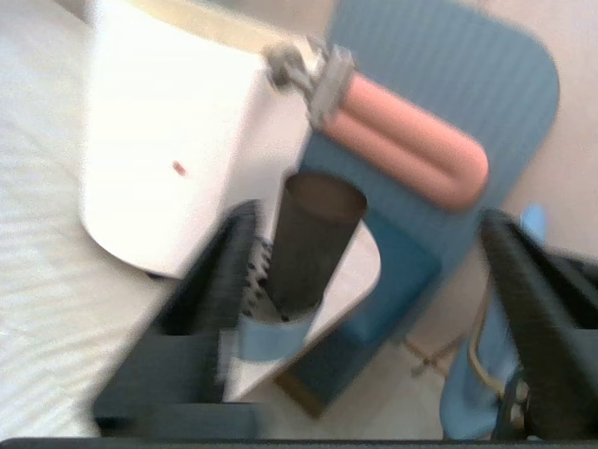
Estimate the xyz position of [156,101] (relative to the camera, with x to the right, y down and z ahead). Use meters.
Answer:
(-0.112, -0.098, 0.338)

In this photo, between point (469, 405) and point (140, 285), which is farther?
point (469, 405)

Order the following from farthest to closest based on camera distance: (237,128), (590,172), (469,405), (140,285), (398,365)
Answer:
(398,365) → (590,172) → (469,405) → (140,285) → (237,128)

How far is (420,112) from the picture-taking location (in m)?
1.24

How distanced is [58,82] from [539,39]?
114.2 centimetres

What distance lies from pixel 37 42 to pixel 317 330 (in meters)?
0.86

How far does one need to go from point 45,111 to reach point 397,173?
97.3cm

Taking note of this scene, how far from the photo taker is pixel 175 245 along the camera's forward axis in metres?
0.41

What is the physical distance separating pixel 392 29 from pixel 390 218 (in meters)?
0.61

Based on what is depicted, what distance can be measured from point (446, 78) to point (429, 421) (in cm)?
111.1

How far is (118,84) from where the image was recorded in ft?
1.13

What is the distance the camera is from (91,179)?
41.8cm

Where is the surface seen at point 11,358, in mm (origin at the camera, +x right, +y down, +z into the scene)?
(-226, 106, 342)

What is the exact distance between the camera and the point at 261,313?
0.38 metres

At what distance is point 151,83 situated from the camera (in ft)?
1.09

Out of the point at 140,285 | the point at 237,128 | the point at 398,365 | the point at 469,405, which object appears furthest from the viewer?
the point at 398,365

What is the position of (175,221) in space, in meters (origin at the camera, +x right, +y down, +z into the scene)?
(-0.114, -0.003, 0.397)

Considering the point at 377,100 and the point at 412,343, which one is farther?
the point at 412,343

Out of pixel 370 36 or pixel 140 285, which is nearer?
pixel 140 285

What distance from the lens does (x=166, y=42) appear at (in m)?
0.32

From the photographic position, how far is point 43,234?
470 mm

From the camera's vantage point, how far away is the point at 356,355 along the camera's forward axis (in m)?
1.00

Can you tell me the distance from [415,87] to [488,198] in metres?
0.41
